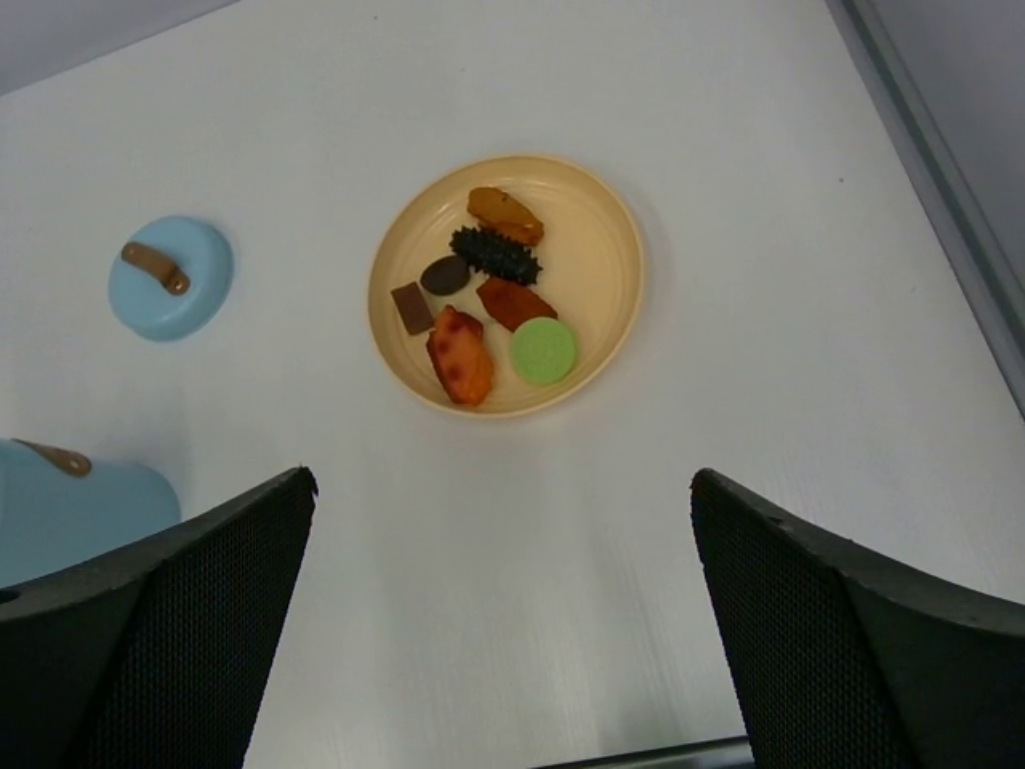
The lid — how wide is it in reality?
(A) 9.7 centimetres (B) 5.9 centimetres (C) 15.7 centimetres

A

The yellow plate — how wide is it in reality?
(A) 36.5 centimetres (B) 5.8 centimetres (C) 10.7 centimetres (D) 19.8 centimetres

D

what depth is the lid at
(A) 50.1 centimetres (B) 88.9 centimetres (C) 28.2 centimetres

A

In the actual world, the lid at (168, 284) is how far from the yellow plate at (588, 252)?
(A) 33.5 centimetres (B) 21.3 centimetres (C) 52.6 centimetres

A

